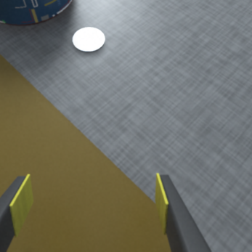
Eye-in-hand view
| the coin target offset from fingertips | 0.9cm to the left; 6.8cm up; 9.9cm forward |
